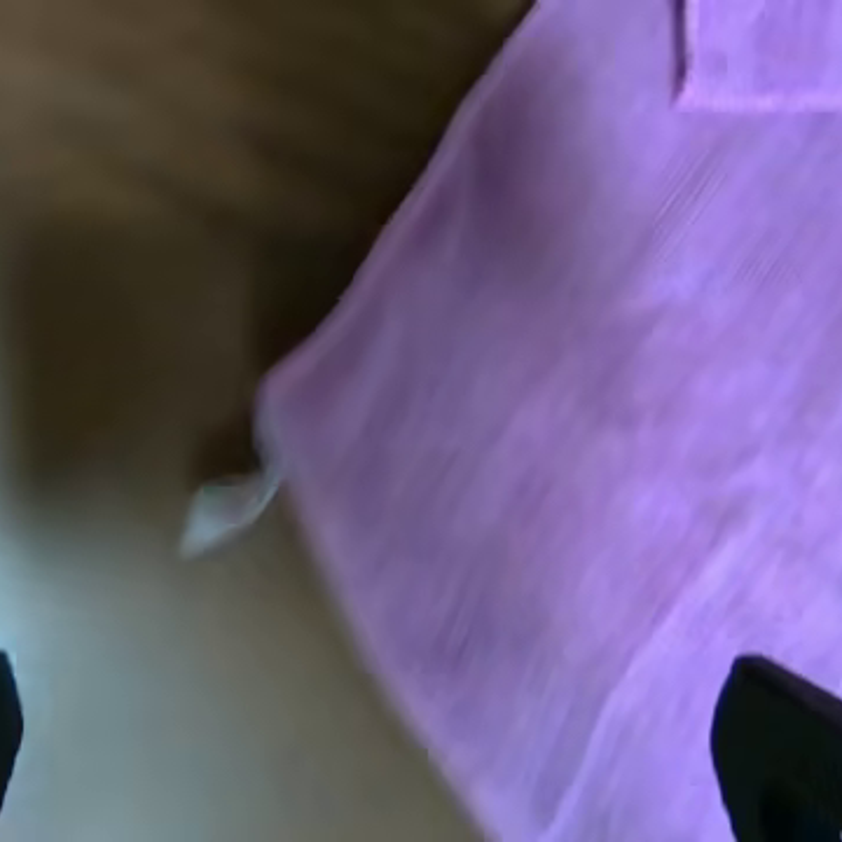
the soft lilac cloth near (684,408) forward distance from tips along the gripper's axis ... 13 centimetres
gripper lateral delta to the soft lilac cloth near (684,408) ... right: 9 centimetres
